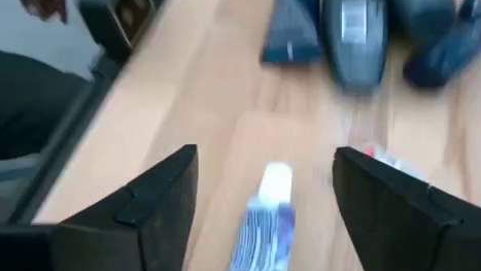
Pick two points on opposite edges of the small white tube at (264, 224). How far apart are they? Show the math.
Physical size ~ 2.6 cm
Edge pixels: (242, 221), (293, 230)
Size in the image = sqrt((293 - 242)**2 + (230 - 221)**2) = 52 px
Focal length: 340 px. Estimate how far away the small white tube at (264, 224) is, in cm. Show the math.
Depth = focal length * physical size / size in the image = 340 * 2.6 / 52 = 17.0 cm
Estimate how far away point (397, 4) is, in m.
0.233
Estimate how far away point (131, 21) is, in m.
0.234
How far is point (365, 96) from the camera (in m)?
0.226
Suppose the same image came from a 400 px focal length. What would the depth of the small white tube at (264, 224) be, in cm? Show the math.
Depth = focal length * physical size / size in the image = 400 * 2.6 / 52 = 20.0 cm
